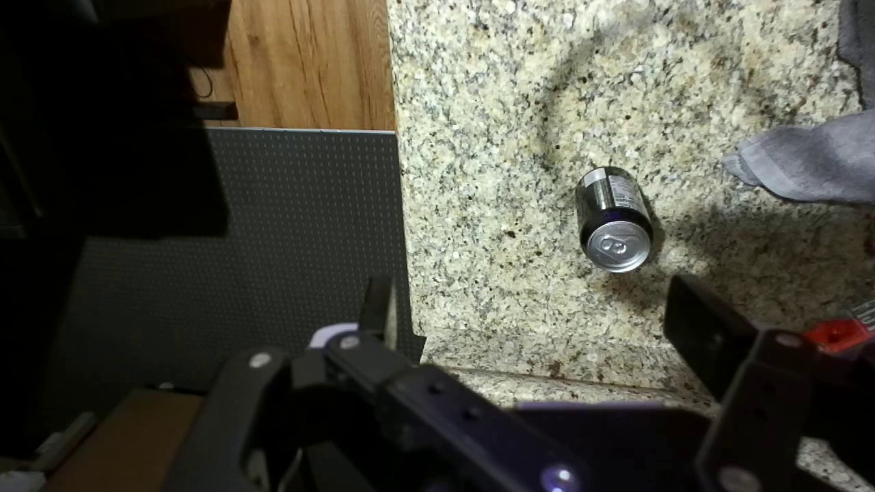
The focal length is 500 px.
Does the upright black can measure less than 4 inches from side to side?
Yes.
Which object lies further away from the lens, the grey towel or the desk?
I'd go with the desk.
